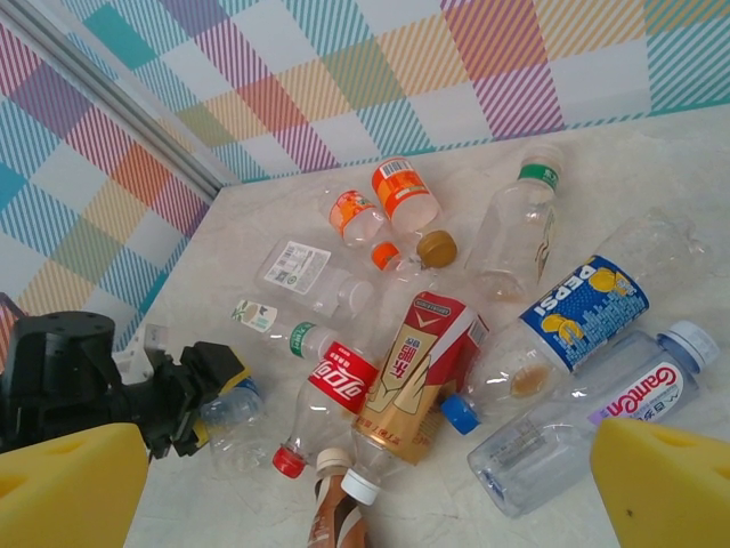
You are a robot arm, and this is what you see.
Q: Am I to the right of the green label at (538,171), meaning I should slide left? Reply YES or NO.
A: NO
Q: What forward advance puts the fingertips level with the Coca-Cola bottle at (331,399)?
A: I'd say 9.9 in.
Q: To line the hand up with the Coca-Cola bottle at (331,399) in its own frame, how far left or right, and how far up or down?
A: The gripper should go 1.1 in left and 8.3 in down.
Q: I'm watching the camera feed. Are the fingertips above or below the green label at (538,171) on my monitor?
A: In the camera image, the fingertips are below the green label at (538,171).
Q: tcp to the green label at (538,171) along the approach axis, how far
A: Looks like 14.5 in.
